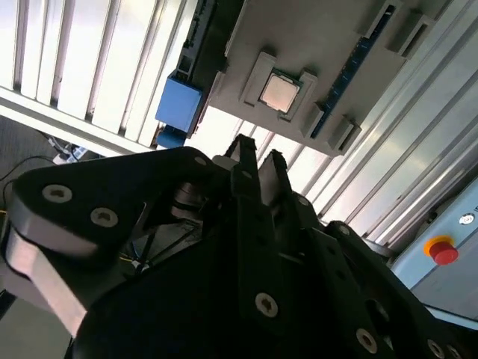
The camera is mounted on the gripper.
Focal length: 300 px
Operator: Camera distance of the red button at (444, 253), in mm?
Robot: 367 millimetres
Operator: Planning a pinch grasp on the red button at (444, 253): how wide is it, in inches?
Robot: 1.2 inches
